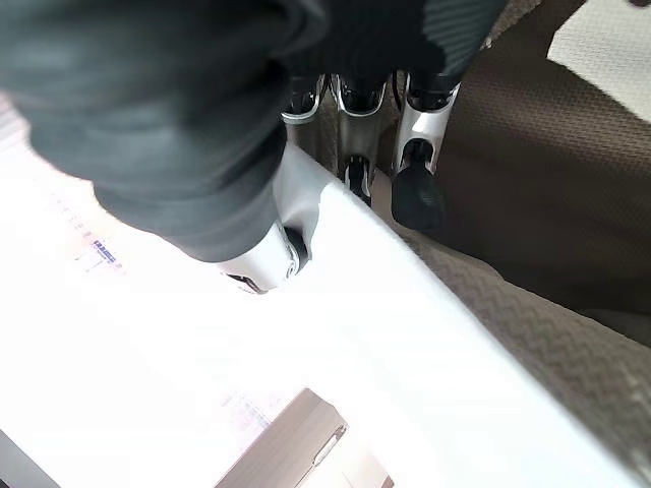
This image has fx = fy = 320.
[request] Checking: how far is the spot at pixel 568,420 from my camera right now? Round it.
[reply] 3 inches
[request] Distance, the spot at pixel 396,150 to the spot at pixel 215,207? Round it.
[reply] 3 inches
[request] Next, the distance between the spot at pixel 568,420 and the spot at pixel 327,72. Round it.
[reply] 4 inches
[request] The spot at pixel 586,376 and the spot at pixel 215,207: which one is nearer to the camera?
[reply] the spot at pixel 215,207
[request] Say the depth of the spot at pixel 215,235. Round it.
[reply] 3 inches
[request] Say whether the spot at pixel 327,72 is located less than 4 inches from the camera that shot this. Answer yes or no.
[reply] yes
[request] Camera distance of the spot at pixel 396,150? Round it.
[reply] 5 inches
